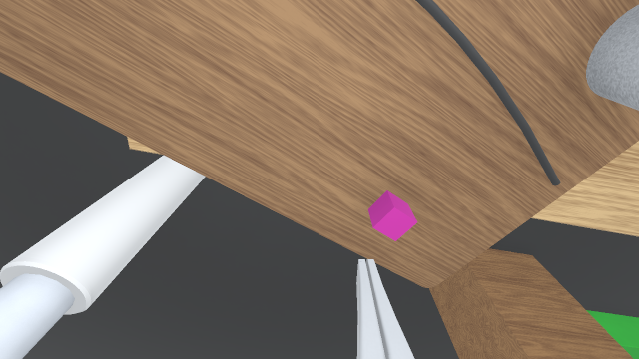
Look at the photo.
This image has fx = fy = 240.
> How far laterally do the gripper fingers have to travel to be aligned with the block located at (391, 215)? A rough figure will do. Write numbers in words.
Four centimetres right.
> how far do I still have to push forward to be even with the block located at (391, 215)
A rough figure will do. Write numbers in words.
Eight centimetres.
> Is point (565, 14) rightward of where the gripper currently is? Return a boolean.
True
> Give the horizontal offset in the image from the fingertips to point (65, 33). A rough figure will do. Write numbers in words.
Twenty centimetres left.
